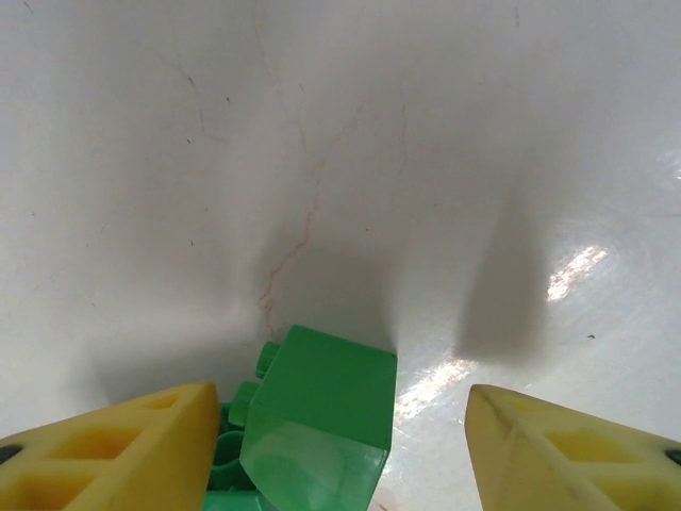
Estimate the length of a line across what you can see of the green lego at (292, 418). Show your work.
Real size ≈ 3.4 cm
Endpoints: (233, 401), (390, 447)
Size in pixels = √((390 − 233)² + (447 − 401)²) = 164 px
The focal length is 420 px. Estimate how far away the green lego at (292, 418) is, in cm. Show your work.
Depth = focal length × real size / size in pixels = 420 × 3.4 / 164 = 8.7 cm
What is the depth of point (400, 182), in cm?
9.2
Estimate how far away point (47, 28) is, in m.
0.09
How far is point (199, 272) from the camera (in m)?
0.11
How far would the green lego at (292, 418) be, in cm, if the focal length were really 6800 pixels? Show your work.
Depth = focal length × real size / size in pixels = 6800 × 3.4 / 164 = 141.0 cm
